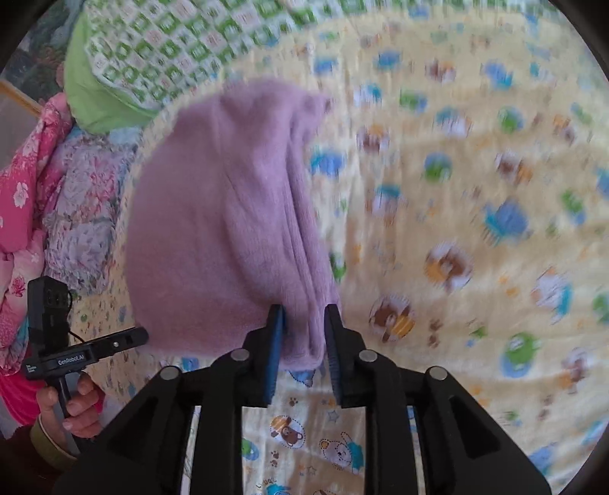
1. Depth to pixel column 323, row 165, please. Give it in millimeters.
Roughly 195 millimeters from the viewpoint.
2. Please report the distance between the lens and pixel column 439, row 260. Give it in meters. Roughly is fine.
Its depth is about 0.13 meters.
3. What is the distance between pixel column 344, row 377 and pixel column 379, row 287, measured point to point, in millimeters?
Roughly 87 millimeters in a straight line.
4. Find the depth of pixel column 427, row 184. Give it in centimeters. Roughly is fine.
About 15 centimeters.
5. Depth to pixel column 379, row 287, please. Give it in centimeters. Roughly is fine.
Looks like 15 centimeters.
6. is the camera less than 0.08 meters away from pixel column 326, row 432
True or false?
False.
